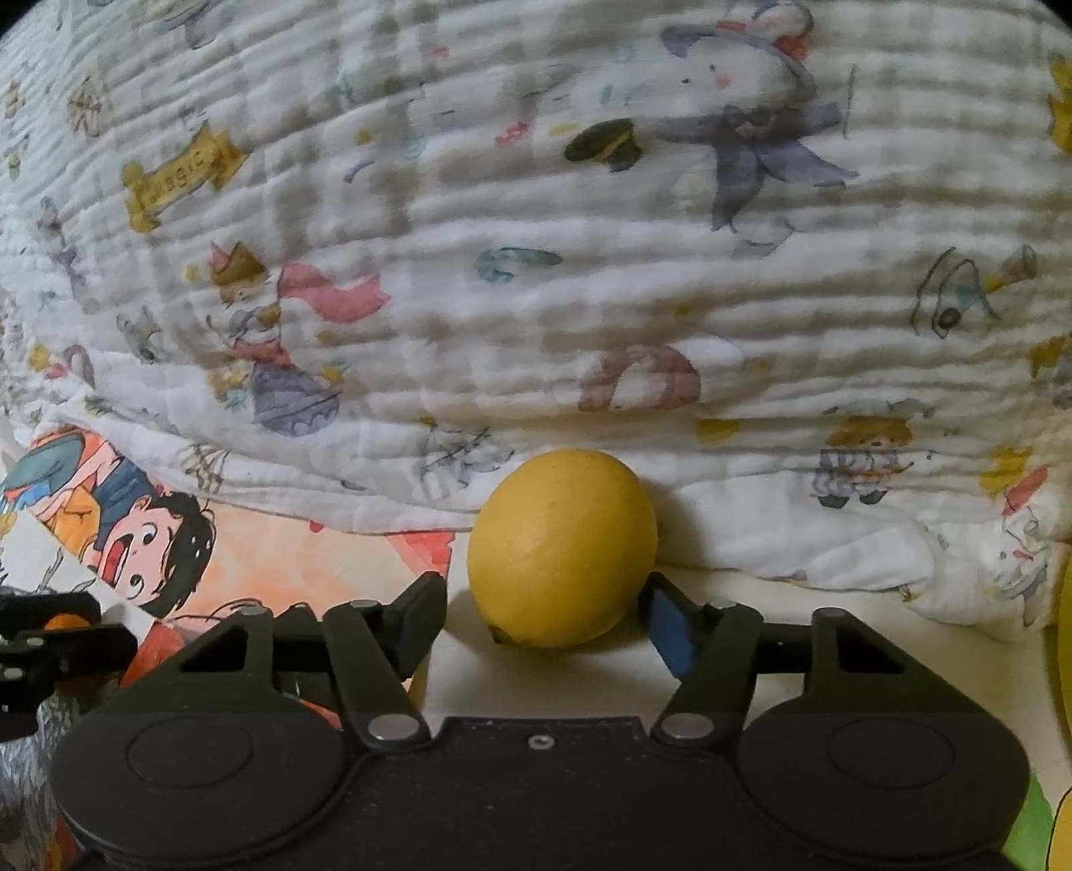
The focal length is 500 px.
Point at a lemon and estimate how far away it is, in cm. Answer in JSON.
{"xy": [563, 537], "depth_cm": 12.0}
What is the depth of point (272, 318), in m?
0.152
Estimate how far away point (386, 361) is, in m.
0.156
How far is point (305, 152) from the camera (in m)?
0.116
